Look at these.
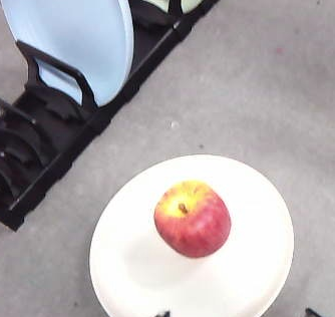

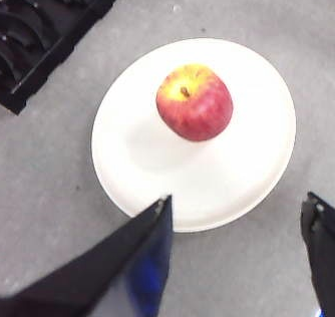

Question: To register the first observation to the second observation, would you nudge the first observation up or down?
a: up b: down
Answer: a

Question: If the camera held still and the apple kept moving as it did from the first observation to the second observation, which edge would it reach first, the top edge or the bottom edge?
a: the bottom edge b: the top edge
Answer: b

